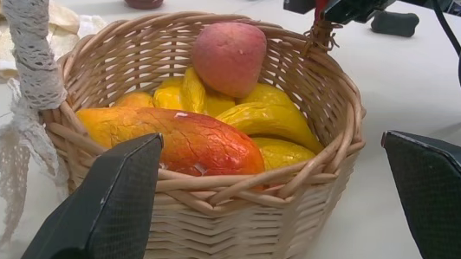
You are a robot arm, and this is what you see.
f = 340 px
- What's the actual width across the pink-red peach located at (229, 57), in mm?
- Around 60 mm.
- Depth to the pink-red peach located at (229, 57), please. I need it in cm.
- Around 25.8 cm.
